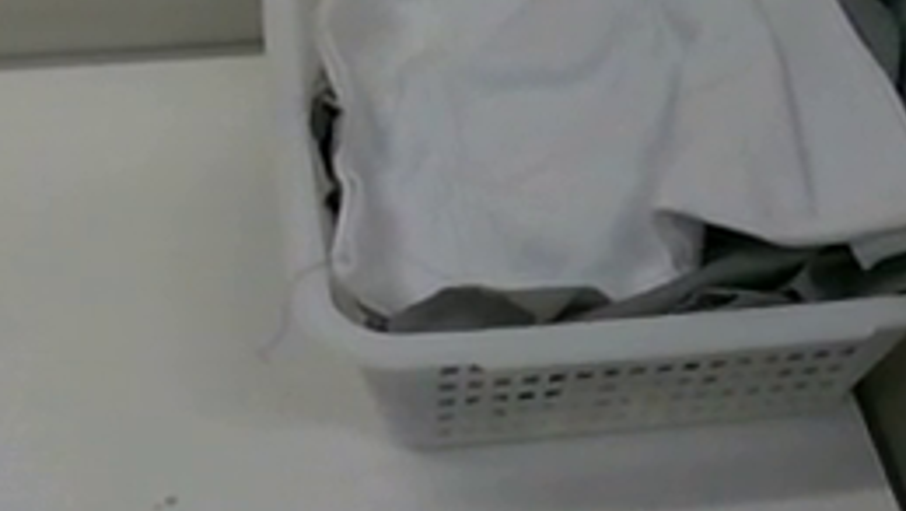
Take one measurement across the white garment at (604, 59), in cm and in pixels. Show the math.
True span: about 20.7 cm
Opposite edges: (341, 96), (847, 25)
Apparent span = sqrt((847 - 341)^2 + (96 - 25)^2) = 511 px
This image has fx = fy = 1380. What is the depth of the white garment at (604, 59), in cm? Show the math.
Depth = focal length * true span / apparent span = 1380 * 20.7 / 511 = 55.9 cm
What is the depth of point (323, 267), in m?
0.49
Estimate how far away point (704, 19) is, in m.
0.56
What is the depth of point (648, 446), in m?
0.57
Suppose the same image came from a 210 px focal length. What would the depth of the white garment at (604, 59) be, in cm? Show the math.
Depth = focal length * true span / apparent span = 210 * 20.7 / 511 = 8.5 cm
